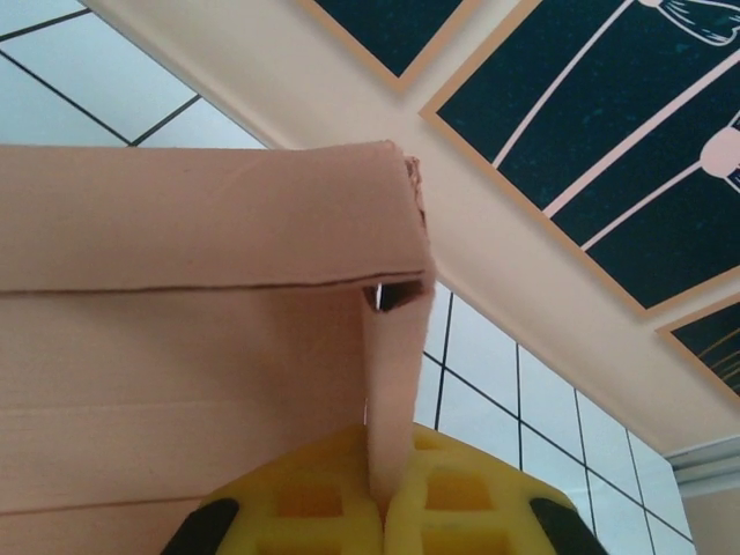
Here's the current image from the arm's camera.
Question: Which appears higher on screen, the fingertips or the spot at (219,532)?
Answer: the fingertips

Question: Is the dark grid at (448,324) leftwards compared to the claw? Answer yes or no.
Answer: no

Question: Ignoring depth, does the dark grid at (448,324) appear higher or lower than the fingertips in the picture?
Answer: higher

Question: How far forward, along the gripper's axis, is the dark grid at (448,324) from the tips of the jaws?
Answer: about 0.308 meters

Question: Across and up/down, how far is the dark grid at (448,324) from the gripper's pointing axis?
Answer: right by 0.072 meters; down by 0.160 meters

